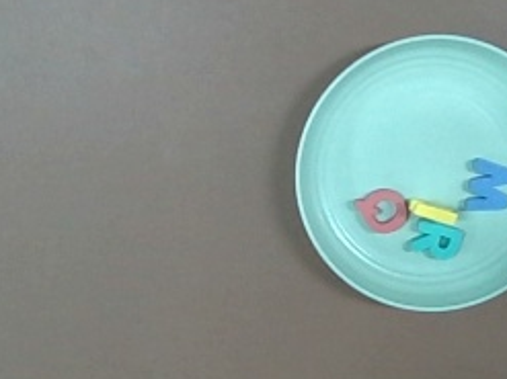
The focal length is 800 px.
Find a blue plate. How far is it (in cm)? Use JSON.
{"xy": [430, 103], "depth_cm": 57.8}
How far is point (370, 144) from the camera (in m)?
0.58
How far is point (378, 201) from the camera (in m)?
0.58
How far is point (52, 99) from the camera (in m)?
0.58
